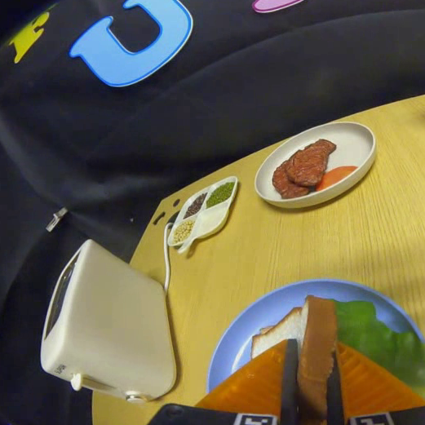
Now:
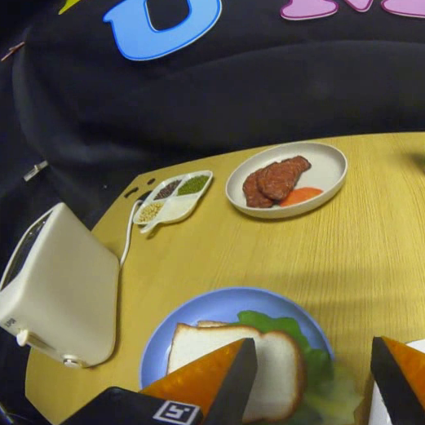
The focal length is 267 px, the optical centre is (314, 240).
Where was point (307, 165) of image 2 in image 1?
[333, 145]
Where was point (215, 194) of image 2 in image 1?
[246, 197]
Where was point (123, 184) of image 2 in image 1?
[149, 213]
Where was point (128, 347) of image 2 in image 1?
[191, 370]
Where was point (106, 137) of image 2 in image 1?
[118, 170]
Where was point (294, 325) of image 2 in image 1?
[368, 309]
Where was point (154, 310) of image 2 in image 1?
[211, 327]
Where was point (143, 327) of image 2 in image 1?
[203, 347]
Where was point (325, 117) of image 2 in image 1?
[332, 98]
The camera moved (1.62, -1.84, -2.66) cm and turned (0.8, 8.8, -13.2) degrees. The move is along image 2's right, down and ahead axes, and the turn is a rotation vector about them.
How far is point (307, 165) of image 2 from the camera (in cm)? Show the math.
Match in image 1: (333, 145)
Lens distortion: too large to triangulate
Estimated depth ≈ 45.2 cm
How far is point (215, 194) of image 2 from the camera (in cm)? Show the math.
Match in image 1: (246, 197)
Lens distortion: too large to triangulate
Estimated depth ≈ 46.7 cm
